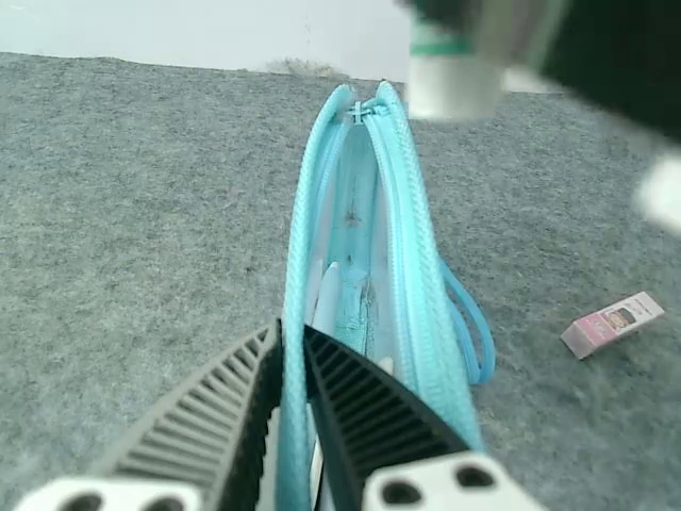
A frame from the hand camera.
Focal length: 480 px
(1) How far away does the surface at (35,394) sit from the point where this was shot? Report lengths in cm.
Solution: 30.3
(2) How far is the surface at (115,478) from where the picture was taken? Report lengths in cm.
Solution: 7.7
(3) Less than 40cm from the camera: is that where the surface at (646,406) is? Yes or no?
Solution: Yes.
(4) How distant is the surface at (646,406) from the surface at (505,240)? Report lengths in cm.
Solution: 16.0
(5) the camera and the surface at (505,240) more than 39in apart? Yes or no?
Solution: No.
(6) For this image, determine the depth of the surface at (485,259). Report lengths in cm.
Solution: 39.9
